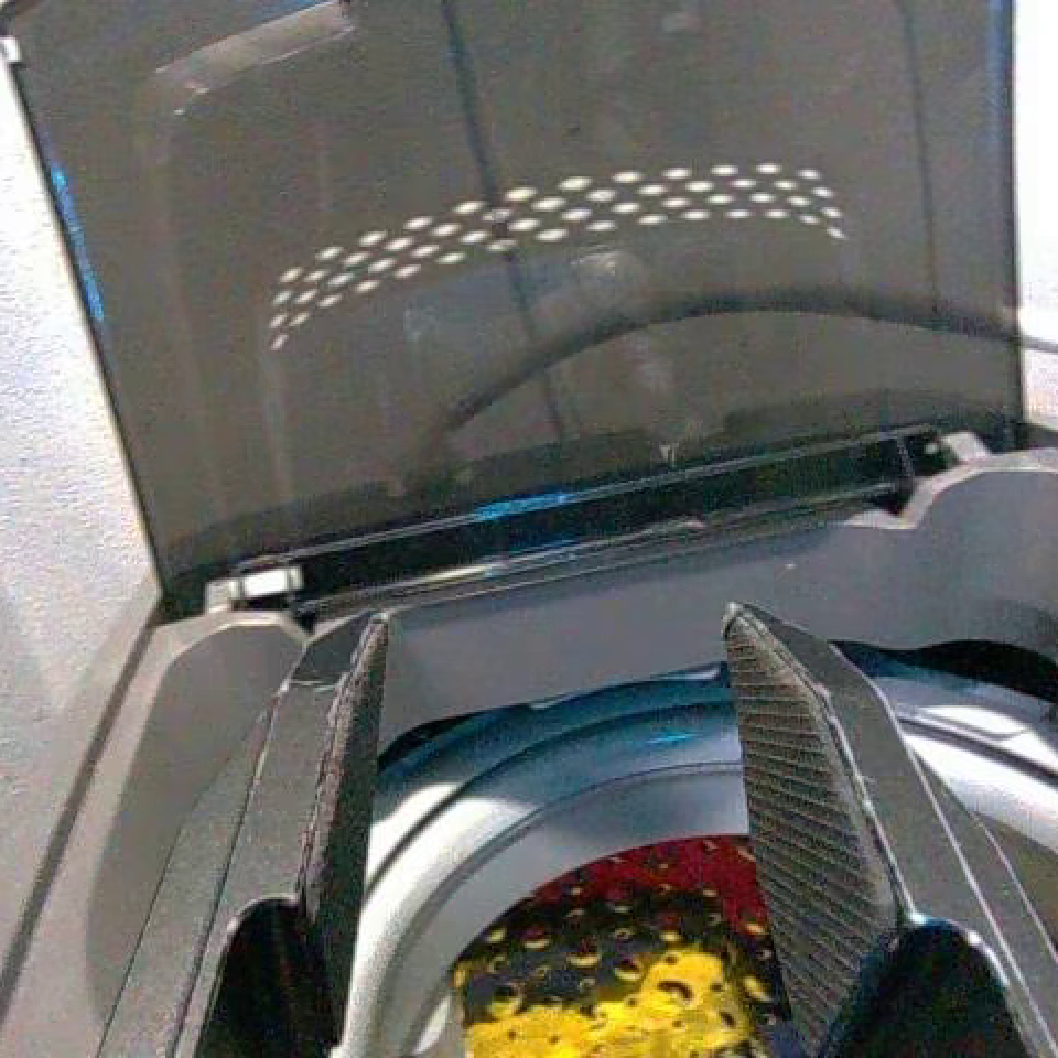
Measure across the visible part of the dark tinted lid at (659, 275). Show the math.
True span ≈ 40.2 cm
Edges: (84, 293), (1013, 265)
Span in the image = √((1013 - 84)² + (293 - 265)²) = 929 px
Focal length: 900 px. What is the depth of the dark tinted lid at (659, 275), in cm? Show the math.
Depth = focal length × true span / span in the image = 900 × 40.2 / 929 = 38.9 cm
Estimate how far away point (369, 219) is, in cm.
36.8
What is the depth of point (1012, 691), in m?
0.435
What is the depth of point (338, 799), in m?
0.078
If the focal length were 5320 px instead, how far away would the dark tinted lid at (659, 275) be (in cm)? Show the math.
Depth = focal length × true span / span in the image = 5320 × 40.2 / 929 = 230.2 cm
